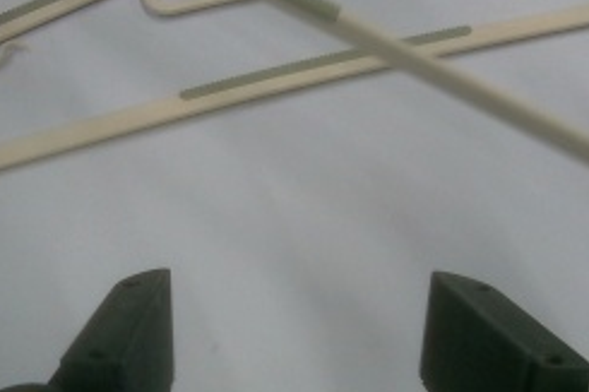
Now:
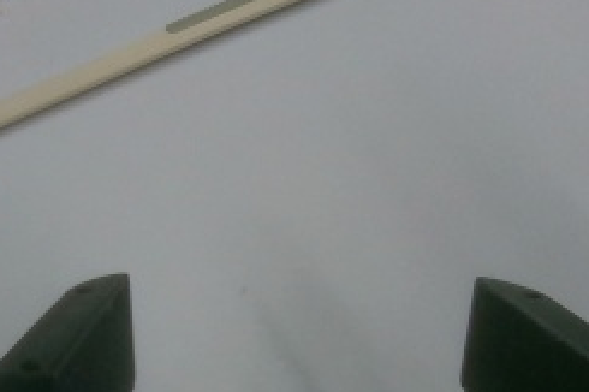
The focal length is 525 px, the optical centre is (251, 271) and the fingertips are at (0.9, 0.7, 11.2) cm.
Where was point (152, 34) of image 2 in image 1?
[167, 99]
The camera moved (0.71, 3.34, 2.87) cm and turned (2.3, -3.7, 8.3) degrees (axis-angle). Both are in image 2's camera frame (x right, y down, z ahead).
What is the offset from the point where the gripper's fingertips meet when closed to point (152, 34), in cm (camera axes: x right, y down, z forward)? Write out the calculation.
Same point in image 1: (167, 99)
Lens distortion: small
Without the rotation = (167, 99) rotated by (-2.3, 3.7, -8.3) degrees = (180, 135)
Shift in y = 135 − 34 = 101 px
Pixels from centre = 135 − 271 = -136 px
Depth = (focal length × move down − pixels from centre × move ahead) ÷ shift = (525 × 3.34 − (-136) × 2.87) ÷ 101 = (1753.5 − (-390.32)) ÷ 101 = 2143.82 ÷ 101 = 21.2 cm
Right of the camera = (x − centre x) × depth ÷ focal length = (152 − 251) × 21.2 ÷ 525 = -4.0 cm
Down from the camera = (y − centre y) × depth ÷ focal length = (34 − 271) × 21.2 ÷ 525 = -9.6 cm
From the fingertips = (right, down, depth) − fingertips = (-4.0, -9.6, 21.2) − (0.9, 0.7, 11.2) = (-4.9, -10.3, 10.0) cm
Would the fingertips close on that exact spot? no
